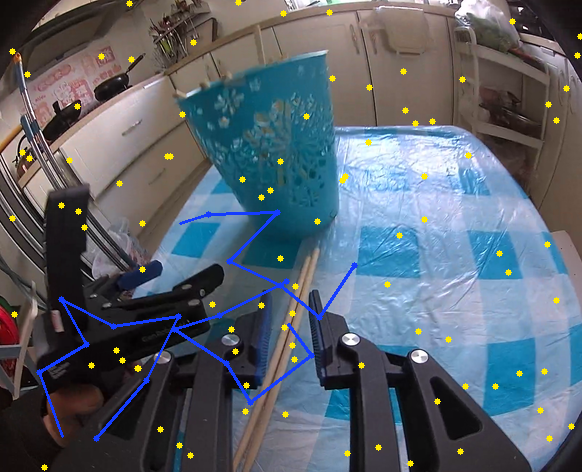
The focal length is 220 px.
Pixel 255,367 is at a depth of 2.8 inches.
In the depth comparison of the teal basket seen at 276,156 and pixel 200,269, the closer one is the teal basket seen at 276,156.
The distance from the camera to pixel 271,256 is 8.4 inches.
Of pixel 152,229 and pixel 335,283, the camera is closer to pixel 335,283.
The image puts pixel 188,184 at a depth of 52.2 inches.
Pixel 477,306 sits 4.8 inches from the camera.
